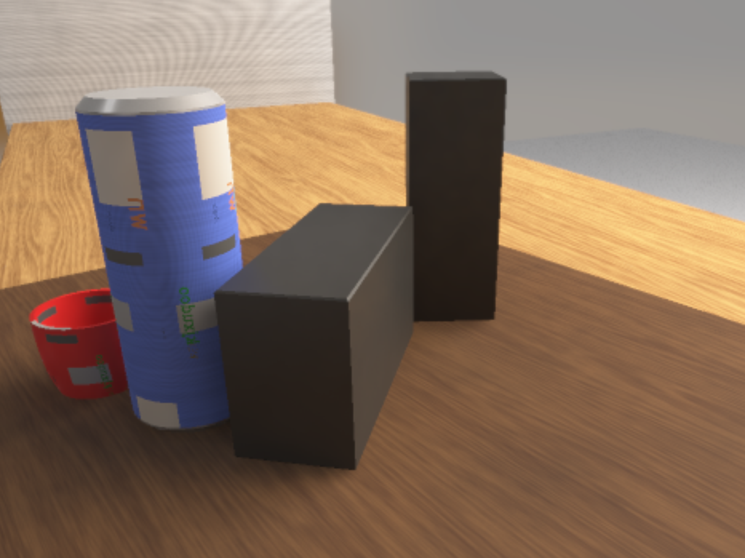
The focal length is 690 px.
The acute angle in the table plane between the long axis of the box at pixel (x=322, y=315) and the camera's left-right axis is 77°.
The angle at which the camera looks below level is 20°.
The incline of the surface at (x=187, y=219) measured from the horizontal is 90°.
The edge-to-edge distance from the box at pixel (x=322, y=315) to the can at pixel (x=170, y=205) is 0.7 centimetres.
